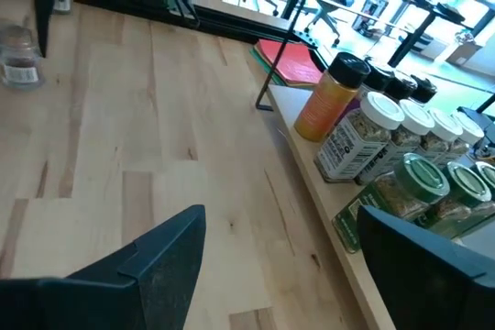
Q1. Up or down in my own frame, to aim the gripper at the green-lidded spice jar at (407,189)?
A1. Down

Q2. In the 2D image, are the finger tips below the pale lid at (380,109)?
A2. Yes

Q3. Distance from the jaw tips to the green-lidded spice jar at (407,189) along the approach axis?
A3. Approx. 5.1 in

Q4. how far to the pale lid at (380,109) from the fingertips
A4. Approx. 9.1 in

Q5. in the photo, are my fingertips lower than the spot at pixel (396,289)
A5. No

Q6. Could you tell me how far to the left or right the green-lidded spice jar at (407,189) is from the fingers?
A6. Right: 4.6 in

